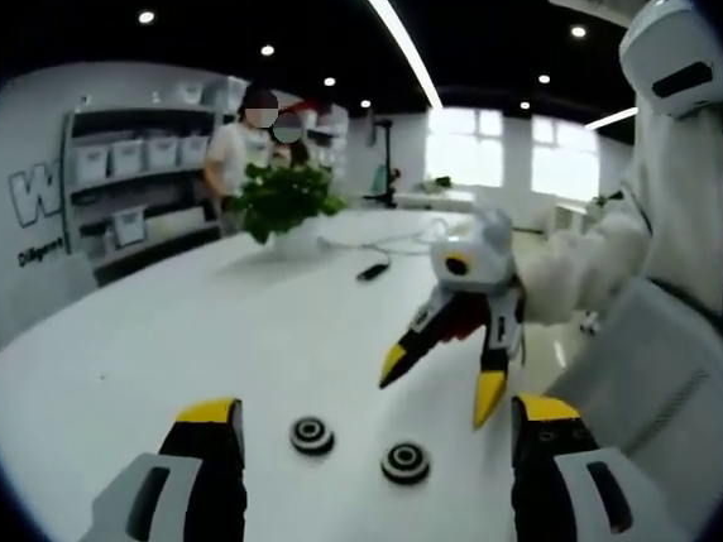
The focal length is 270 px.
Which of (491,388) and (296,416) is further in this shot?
(296,416)

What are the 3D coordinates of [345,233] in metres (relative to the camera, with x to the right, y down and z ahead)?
(-0.069, -0.164, 1.153)

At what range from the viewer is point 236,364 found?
0.343 metres

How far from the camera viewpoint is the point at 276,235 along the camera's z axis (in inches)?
31.14

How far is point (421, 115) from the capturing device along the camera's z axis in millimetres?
4688

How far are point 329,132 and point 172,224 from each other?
9.096 feet

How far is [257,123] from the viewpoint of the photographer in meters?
1.382

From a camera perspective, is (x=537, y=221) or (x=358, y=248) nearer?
(x=358, y=248)

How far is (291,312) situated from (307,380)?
19.3 centimetres

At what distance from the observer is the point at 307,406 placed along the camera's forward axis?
27.7cm

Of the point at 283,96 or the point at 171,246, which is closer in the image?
the point at 171,246

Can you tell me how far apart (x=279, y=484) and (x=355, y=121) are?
5798 millimetres

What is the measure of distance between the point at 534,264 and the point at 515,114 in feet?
18.167

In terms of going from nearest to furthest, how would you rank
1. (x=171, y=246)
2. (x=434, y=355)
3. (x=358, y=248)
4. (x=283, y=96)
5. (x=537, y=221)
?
(x=434, y=355) < (x=358, y=248) < (x=171, y=246) < (x=283, y=96) < (x=537, y=221)

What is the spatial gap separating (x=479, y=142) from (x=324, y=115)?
116.08 inches

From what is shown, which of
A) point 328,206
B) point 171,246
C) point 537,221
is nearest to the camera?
point 328,206

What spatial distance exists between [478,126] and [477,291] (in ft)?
17.726

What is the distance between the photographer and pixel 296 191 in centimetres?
70.2

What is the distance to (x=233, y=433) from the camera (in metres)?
0.075

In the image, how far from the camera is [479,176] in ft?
15.086

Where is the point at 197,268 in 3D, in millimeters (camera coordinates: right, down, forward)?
(-542, -11, 771)

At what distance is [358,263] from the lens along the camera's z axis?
29.80 inches

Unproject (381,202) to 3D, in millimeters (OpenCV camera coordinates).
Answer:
(158, -560, 2151)
